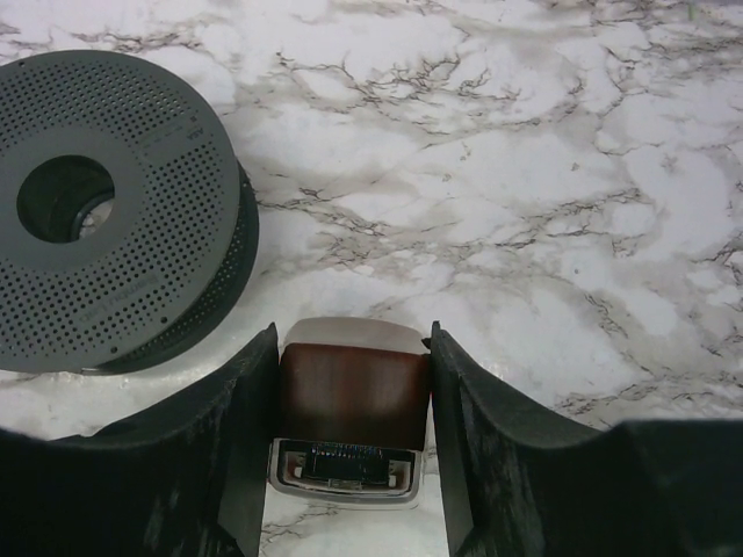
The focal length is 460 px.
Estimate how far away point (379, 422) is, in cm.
12.3
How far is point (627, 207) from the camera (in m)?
0.352
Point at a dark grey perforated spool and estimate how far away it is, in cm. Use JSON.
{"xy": [130, 293], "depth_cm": 25.1}
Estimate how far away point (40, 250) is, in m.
0.254
